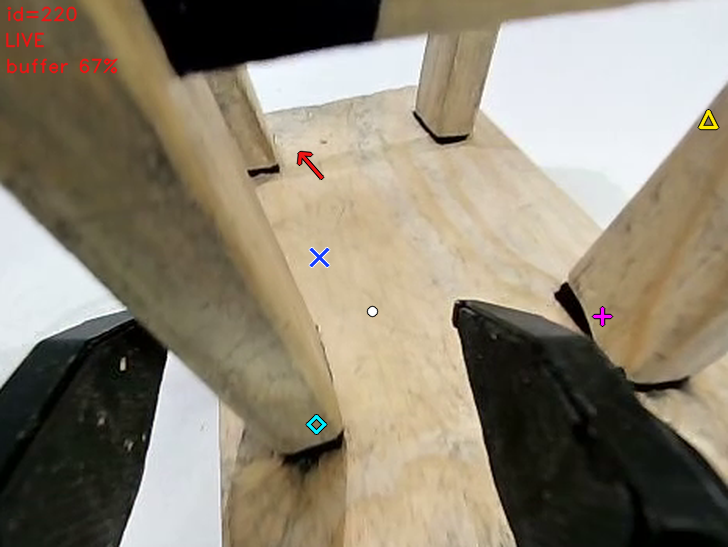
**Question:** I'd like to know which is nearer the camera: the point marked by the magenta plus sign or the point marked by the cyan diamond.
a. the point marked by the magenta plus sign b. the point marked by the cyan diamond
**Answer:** b

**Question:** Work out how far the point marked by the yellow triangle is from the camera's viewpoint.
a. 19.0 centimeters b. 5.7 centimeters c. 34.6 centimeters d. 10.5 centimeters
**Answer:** d

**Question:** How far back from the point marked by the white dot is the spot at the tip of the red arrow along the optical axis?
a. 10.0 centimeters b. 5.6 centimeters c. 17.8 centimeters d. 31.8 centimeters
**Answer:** a

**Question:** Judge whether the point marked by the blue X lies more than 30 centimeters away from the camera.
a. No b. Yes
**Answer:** a

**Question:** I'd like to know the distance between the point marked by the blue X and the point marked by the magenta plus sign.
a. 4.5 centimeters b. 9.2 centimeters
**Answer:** b

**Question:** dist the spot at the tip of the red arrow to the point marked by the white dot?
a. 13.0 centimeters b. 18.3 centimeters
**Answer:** a

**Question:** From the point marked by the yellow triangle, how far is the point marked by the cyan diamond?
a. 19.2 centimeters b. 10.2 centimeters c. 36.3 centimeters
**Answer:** b

